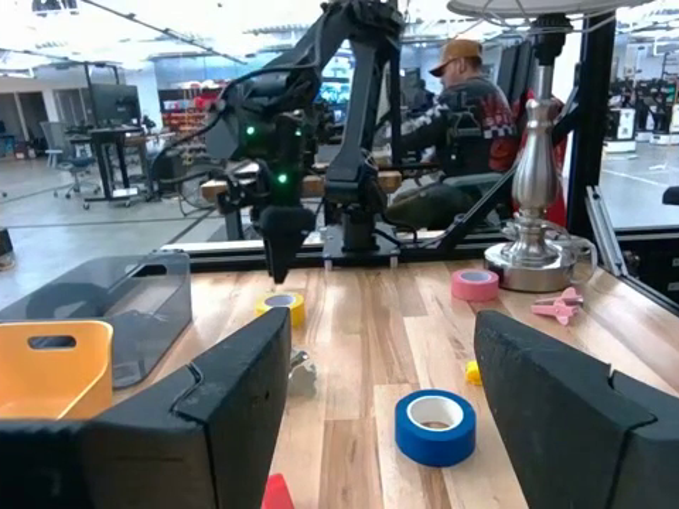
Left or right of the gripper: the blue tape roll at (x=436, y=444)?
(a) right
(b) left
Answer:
a
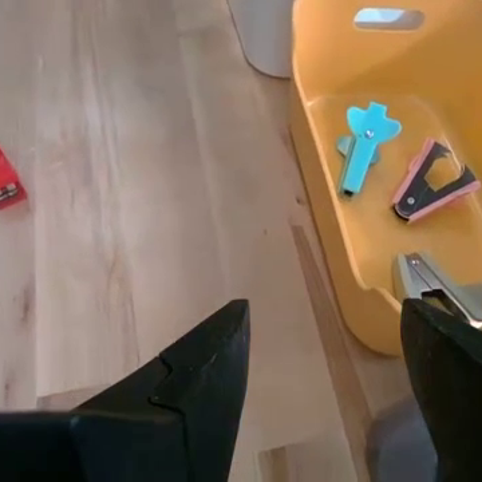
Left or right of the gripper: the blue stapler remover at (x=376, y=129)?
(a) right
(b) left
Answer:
a
